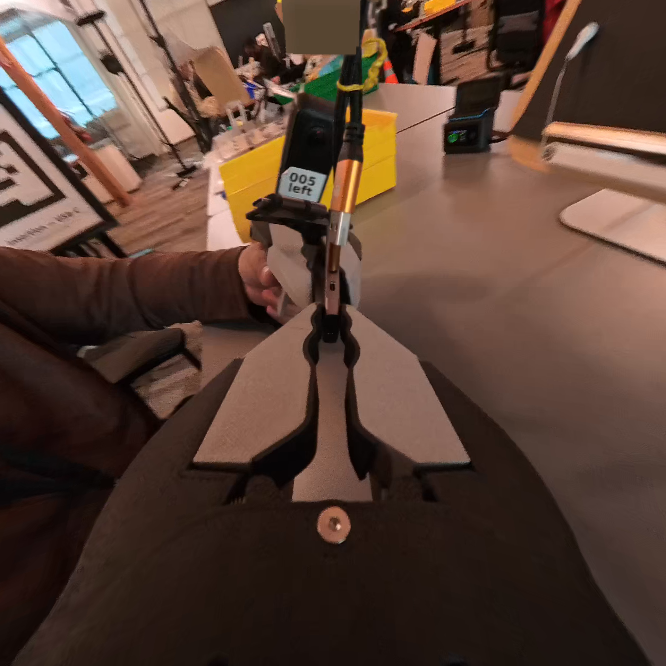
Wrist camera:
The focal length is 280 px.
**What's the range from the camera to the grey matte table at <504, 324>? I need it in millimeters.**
Roughly 255 millimeters from the viewpoint.

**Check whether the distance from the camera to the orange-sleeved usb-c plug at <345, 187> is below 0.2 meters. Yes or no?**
yes

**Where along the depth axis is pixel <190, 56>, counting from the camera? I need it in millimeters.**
Depth: 1337 millimeters.

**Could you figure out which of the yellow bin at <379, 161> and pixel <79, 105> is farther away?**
Farther: pixel <79, 105>

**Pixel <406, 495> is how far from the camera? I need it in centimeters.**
Estimated at 5.7 centimeters.

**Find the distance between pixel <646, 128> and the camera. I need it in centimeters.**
Looks like 20.2 centimeters.

